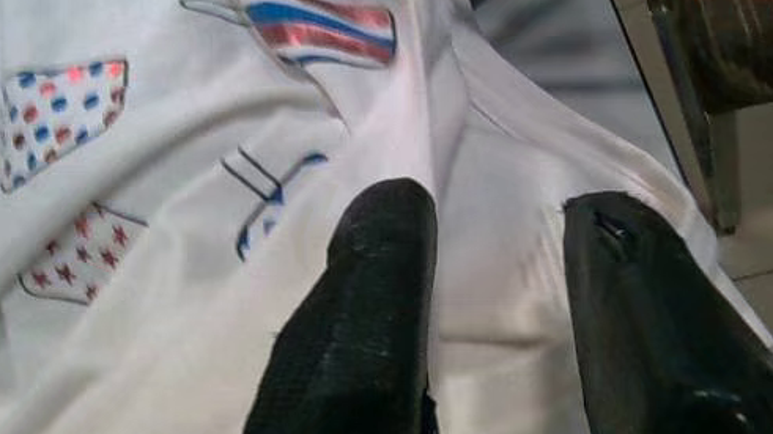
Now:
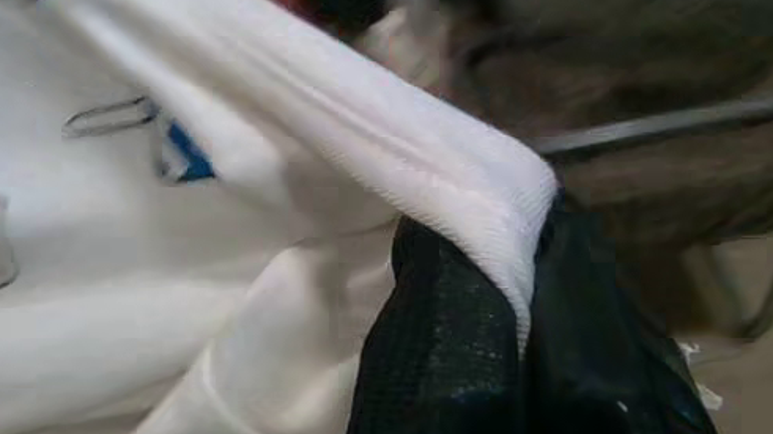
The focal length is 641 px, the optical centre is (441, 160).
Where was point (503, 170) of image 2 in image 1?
moved
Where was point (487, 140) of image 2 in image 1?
moved
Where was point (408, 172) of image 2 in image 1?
moved
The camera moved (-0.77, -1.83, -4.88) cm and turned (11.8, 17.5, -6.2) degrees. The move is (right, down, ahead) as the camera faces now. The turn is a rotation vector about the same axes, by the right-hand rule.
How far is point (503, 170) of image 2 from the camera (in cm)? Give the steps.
Same point in image 1: it moved, so can't triangulate
Depth ≈ 7.5 cm
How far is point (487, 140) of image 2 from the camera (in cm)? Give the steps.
Same point in image 1: it moved, so can't triangulate
Depth ≈ 7.8 cm
